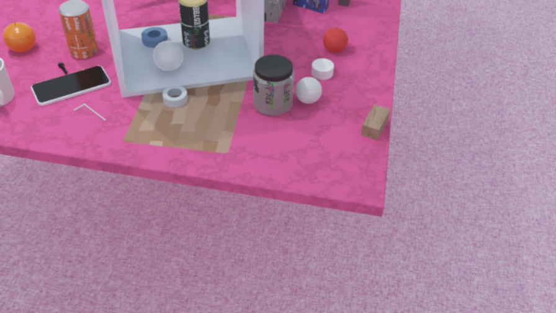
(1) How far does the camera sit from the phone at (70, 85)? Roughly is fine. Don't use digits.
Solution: one hundred twenty-eight centimetres
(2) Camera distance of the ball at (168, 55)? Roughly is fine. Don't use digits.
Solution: one hundred twenty-eight centimetres
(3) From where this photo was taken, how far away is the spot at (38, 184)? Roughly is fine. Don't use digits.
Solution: two hundred four centimetres
